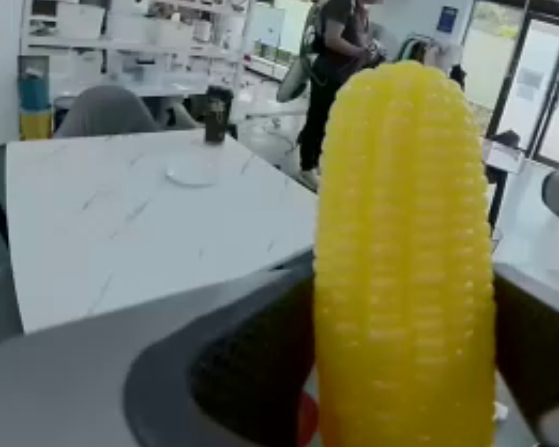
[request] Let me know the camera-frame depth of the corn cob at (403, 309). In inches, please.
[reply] Approximately 3.3 in.
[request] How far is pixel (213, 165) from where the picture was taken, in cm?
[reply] Depth: 98.4 cm.
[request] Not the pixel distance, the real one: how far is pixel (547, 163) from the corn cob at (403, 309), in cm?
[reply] About 559.1 cm apart.
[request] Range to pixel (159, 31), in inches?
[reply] Somewhere near 95.9 in.
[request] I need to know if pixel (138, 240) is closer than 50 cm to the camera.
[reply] No.
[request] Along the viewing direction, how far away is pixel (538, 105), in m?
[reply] Pixel (538, 105) sits about 3.604 m away.
